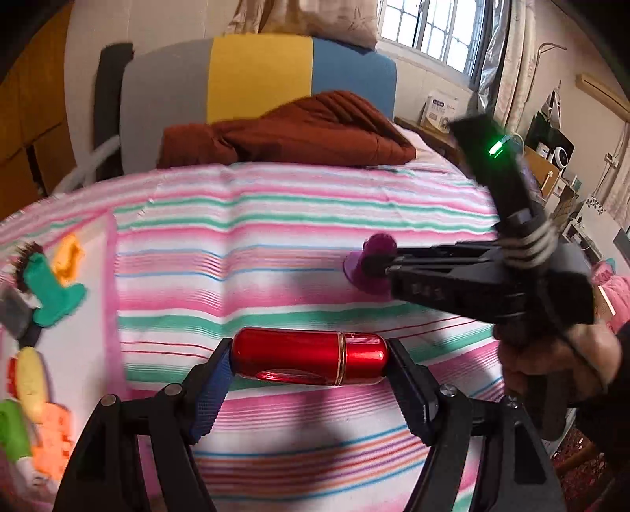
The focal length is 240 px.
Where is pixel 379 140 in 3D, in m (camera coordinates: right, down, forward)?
(0.128, -0.248, 0.384)

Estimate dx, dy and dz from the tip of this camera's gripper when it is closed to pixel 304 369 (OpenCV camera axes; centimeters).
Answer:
(-0.2, 0.6, -3.2)

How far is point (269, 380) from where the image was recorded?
0.10 metres

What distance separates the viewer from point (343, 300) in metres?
0.20

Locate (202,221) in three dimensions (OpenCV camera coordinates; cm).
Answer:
(-12.2, -6.1, 25.3)

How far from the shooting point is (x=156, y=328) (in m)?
0.16

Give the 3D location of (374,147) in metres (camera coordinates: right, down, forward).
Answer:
(0.115, -0.226, 0.378)

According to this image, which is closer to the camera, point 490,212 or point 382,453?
point 382,453

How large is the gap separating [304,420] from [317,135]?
1.328ft

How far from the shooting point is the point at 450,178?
0.49 metres

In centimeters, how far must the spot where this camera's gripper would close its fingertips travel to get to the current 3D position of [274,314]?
5.9

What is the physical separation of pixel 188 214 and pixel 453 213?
0.41 meters

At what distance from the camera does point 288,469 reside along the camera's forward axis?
0.353 feet

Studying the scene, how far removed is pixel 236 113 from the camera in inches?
27.54

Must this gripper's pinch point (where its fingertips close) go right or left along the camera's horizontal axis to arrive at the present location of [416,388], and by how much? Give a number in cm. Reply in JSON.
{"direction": "right", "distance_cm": 3.7}

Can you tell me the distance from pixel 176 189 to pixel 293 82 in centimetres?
69.8

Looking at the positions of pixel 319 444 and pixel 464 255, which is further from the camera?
pixel 464 255

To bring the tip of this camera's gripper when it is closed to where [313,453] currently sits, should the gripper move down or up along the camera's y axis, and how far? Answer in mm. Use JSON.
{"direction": "down", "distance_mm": 71}

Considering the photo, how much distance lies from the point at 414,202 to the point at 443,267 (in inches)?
11.44

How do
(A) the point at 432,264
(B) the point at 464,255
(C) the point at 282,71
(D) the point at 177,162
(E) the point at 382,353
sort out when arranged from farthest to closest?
1. (C) the point at 282,71
2. (D) the point at 177,162
3. (B) the point at 464,255
4. (A) the point at 432,264
5. (E) the point at 382,353

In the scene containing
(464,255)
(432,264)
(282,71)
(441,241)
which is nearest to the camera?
(432,264)

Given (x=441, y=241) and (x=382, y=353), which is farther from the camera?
(x=441, y=241)

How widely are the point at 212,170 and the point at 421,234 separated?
0.33 m

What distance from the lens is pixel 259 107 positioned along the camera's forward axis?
70.6cm

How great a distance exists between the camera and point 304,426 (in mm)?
128

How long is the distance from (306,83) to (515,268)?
92.5cm

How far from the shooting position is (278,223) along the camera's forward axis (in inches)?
10.28
